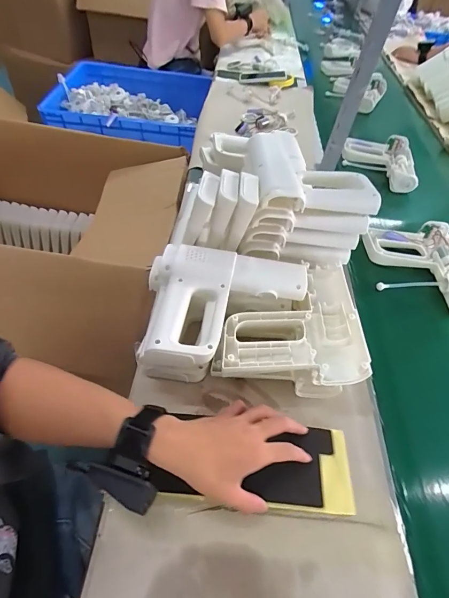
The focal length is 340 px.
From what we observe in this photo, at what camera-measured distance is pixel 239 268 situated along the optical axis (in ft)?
1.603

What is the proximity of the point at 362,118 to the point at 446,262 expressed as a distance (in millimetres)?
731

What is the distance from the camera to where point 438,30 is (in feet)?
6.721

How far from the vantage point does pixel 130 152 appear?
0.958 metres

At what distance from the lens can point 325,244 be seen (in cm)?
55.8

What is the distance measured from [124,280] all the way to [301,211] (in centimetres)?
32.7

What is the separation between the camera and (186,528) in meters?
0.382

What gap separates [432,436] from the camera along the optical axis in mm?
642

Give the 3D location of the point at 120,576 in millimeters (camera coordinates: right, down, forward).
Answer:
(-107, 284, 350)

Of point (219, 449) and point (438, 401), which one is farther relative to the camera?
point (438, 401)

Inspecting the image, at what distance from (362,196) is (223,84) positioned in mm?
899

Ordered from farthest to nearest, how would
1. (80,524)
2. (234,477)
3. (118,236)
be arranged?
(118,236)
(80,524)
(234,477)

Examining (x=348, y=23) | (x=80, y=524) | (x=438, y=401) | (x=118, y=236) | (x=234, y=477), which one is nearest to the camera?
(x=234, y=477)

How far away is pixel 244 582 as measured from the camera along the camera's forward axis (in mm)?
359

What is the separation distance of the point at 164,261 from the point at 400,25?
7.671 feet

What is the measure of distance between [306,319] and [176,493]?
0.270 m

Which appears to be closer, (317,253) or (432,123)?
(317,253)

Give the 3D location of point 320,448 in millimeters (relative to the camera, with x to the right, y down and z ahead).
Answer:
(124, 194, 443)

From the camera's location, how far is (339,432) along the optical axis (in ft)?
1.492

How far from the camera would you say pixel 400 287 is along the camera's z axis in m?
0.670

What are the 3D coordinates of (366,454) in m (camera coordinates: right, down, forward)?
(0.186, 0.203, 0.449)

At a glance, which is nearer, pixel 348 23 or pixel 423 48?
pixel 423 48

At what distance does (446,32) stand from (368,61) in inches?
81.81
